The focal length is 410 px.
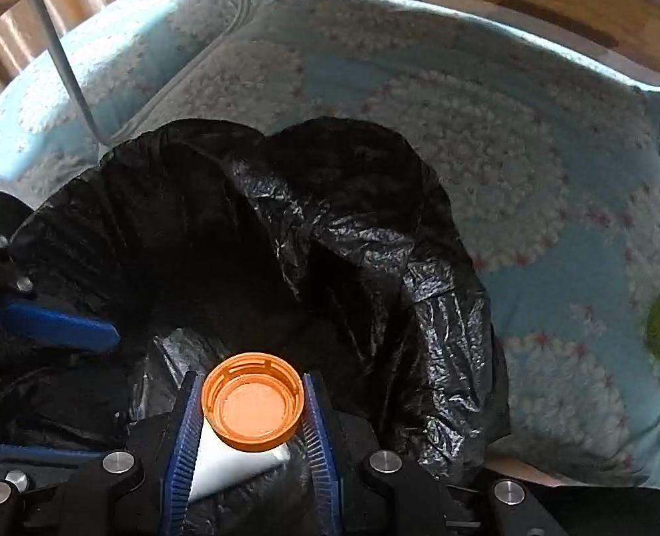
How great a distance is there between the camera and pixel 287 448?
263mm

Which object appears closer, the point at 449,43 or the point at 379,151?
the point at 379,151

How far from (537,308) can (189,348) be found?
0.279 m

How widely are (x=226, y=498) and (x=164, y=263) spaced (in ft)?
0.565

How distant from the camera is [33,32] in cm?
93.7

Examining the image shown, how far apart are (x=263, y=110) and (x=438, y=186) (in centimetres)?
30.3

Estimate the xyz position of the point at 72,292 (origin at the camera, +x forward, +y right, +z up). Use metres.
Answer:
(0.215, -0.156, -0.014)

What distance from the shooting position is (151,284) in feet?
0.873

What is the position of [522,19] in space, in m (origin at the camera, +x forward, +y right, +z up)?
(0.451, 0.284, 0.343)

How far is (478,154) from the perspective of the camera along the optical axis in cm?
36.5

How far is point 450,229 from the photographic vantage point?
0.154 metres

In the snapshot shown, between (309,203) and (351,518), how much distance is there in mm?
108

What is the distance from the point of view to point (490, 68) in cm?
42.6

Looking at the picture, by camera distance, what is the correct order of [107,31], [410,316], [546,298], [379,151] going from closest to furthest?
[410,316] → [379,151] → [546,298] → [107,31]

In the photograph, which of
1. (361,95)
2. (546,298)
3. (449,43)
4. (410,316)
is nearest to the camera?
(410,316)

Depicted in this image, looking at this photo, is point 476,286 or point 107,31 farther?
point 107,31

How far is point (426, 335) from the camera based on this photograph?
0.432 feet

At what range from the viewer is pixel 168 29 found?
1.798ft

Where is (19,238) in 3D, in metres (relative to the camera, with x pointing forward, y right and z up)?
(0.170, -0.161, 0.018)

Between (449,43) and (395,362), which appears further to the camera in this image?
(449,43)

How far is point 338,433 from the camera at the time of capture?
0.089m

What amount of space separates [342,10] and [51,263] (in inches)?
20.35

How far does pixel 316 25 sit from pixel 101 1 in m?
1.218
